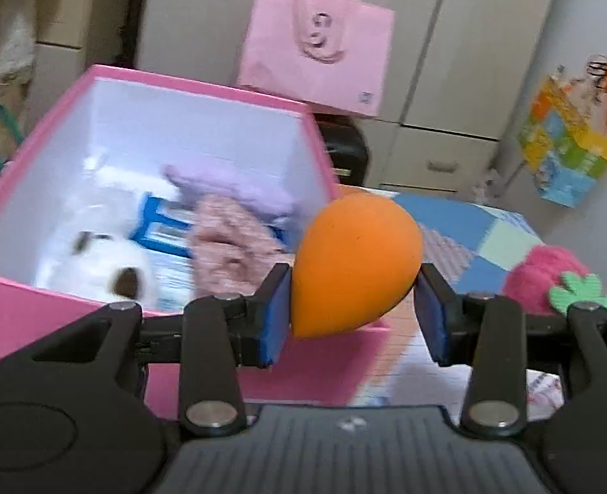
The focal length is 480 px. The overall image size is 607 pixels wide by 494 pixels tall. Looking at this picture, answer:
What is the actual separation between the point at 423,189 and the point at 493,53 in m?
0.454

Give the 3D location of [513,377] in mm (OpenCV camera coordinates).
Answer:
(34, 23, 72)

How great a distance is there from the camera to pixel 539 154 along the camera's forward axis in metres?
1.024

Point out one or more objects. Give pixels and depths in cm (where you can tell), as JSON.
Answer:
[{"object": "strawberry", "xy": [544, 280], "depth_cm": 19.2}, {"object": "blue-and-white packet", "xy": [164, 235], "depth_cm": 36.7}, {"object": "white plush", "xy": [100, 261], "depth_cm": 25.2}, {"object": "pink box", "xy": [22, 280]}, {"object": "orange egg-shaped sponge", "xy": [354, 261], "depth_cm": 13.8}]

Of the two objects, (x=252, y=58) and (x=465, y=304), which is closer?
(x=465, y=304)

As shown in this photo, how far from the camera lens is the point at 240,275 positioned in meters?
0.307

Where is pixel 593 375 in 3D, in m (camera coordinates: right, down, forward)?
(0.045, 0.022, 0.064)

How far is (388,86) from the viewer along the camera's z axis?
46.33 inches

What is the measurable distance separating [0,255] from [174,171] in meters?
0.165

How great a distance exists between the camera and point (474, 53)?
115.7cm

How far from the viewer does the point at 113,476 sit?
0.053 metres

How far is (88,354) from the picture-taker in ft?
0.290

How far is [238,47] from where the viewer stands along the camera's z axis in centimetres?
104.6

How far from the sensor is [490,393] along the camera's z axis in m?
0.069

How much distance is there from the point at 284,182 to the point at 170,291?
186mm

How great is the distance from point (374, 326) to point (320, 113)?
36.08 inches

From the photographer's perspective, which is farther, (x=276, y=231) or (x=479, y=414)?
(x=276, y=231)

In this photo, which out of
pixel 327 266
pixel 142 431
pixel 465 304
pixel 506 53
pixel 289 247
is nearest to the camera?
pixel 142 431
